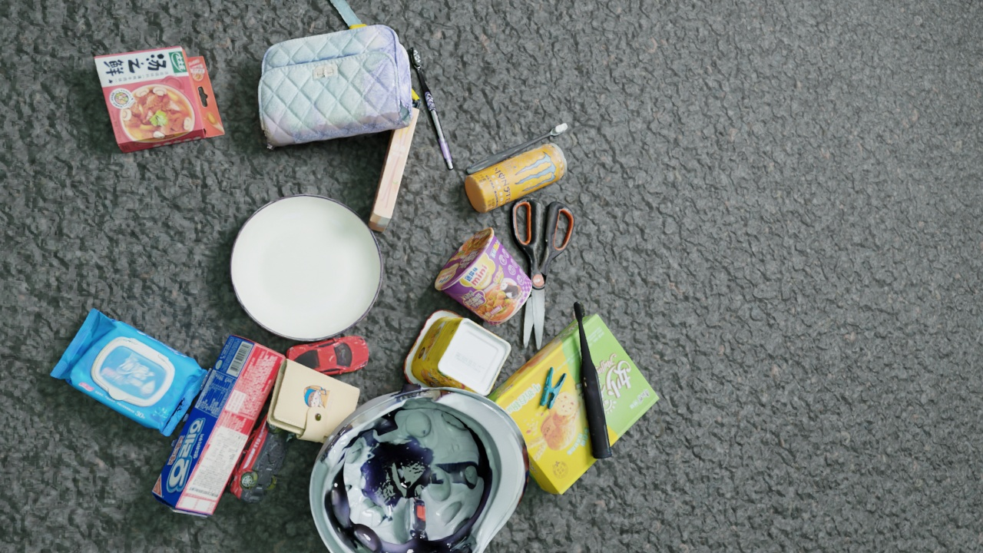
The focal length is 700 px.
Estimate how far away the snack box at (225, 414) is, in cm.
84.6
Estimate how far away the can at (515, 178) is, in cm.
102.5
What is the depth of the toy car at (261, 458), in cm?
86.8
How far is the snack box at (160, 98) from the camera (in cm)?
89.2
